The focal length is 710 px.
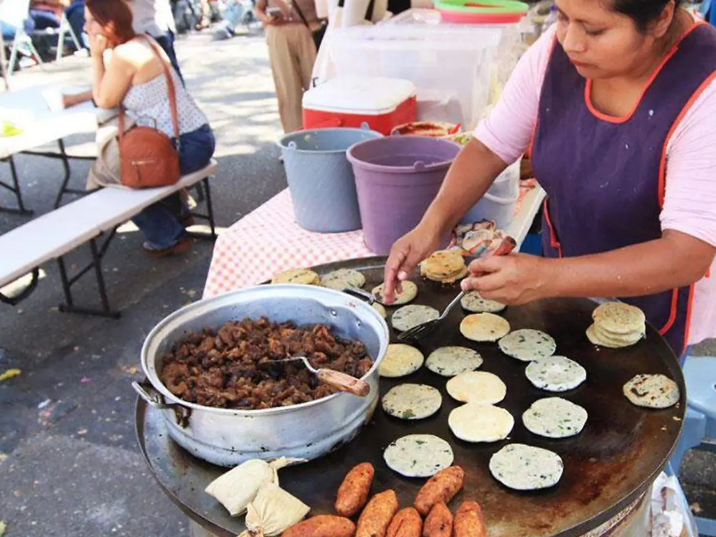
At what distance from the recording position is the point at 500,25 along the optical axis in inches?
145

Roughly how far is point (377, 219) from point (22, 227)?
9.17 ft

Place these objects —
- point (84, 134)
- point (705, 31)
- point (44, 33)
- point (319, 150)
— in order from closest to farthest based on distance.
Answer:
point (705, 31) < point (319, 150) < point (84, 134) < point (44, 33)

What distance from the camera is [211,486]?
1288 millimetres

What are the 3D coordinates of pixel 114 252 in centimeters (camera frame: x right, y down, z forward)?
(-178, -12, 542)

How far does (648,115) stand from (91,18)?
13.3ft

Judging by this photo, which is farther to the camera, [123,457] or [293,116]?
[293,116]

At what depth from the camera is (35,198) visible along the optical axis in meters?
6.42

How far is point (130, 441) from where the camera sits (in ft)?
11.4

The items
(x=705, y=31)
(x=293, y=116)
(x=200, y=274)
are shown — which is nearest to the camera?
(x=705, y=31)

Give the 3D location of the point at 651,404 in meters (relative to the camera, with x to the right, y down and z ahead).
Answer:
(0.63, 0.29, 1.47)

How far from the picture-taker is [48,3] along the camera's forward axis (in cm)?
1270

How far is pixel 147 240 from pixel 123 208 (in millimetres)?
940

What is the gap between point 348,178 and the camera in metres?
2.53

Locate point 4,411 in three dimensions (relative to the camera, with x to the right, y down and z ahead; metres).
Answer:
(-1.74, 0.71, 3.72)

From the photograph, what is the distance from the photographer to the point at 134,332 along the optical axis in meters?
4.39

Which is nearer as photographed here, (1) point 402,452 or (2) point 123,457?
(1) point 402,452

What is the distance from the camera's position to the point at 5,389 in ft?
12.8

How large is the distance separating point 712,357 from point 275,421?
200 centimetres

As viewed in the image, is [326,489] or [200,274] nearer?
[326,489]

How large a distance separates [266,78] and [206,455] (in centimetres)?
968

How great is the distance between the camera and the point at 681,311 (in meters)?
1.95

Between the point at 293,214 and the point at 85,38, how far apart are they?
11348 mm
